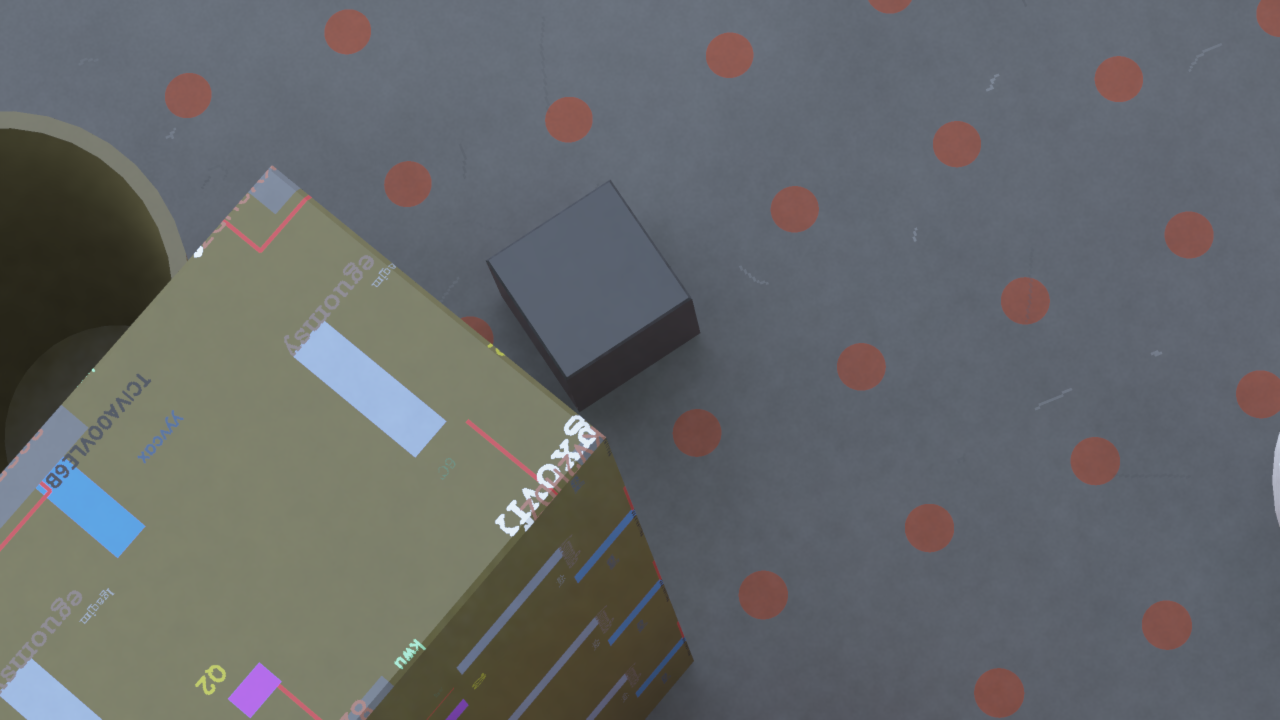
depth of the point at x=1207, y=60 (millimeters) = 723
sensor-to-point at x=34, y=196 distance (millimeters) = 659
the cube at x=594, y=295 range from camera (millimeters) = 692
